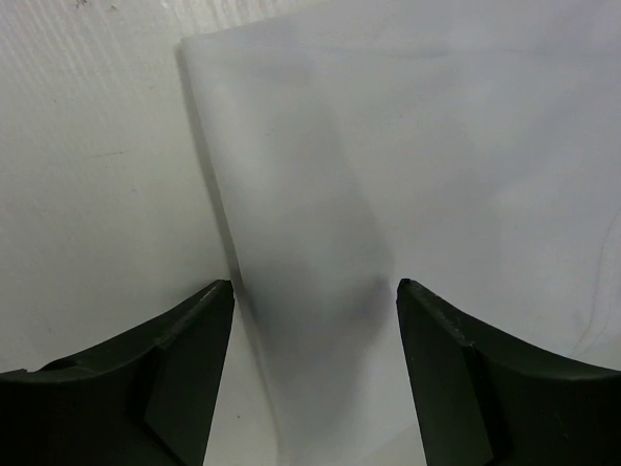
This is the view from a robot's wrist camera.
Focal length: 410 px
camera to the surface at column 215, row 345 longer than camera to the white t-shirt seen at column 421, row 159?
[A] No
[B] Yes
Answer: A
